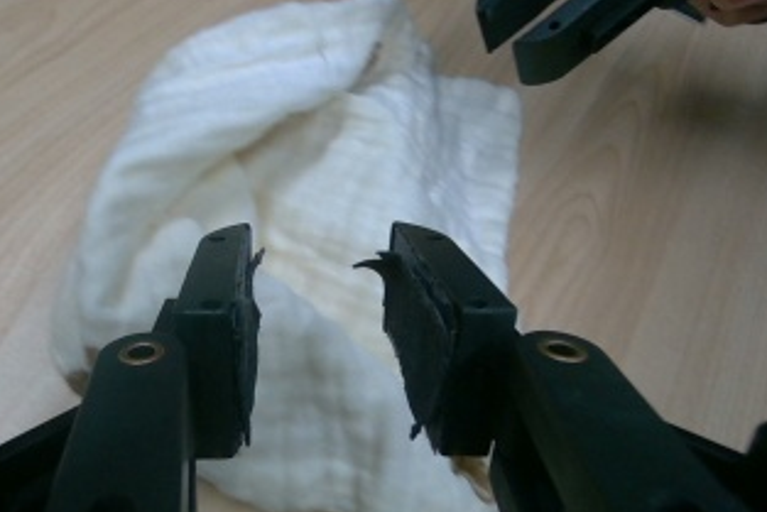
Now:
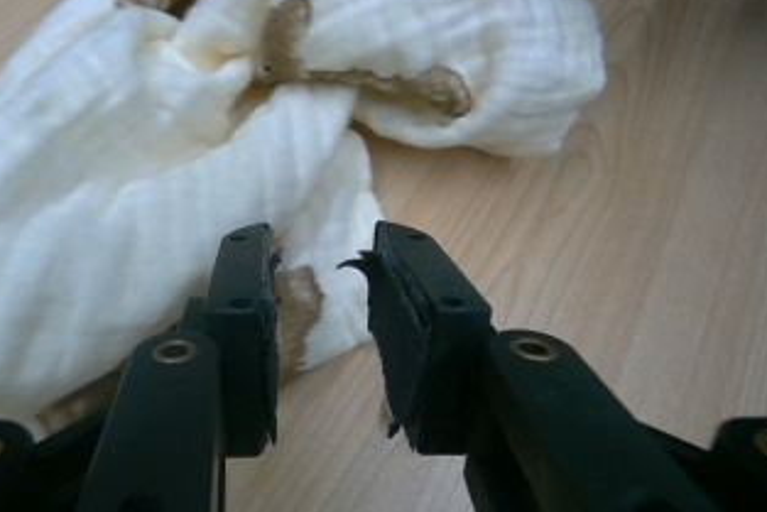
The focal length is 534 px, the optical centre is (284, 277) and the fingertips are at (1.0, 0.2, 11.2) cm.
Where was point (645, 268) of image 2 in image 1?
[632, 314]
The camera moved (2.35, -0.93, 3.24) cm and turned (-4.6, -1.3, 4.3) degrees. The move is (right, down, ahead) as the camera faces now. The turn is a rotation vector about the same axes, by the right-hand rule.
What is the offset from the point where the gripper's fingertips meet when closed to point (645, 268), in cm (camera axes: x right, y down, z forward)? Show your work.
Same point in image 1: (632, 314)
Lens distortion: small
With the camera's turn undone = (632, 314) rotated by (4.6, 1.3, -4.3) degrees = (650, 244)
Parallax in y = 244 − 268 = -24 px
Pixels from centre = 244 − 277 = -33 px
Depth = (focal length × move down − pixels from centre × move ahead) ÷ parallax = (534 × (-0.93) − (-33) × 3.24) ÷ (-24) = (-496.62 − (-106.92)) ÷ (-24) = -389.7 ÷ (-24) = 16.2 cm
Right of the camera ≈ 11.1 cm
Down from the camera ≈ -0.3 cm
From the fingertips = (right, down, depth) − fingertips = (11.1, -0.3, 16.2) − (1.0, 0.2, 11.2) = (10.1, -0.5, 5.0) cm
Between the fingers? no
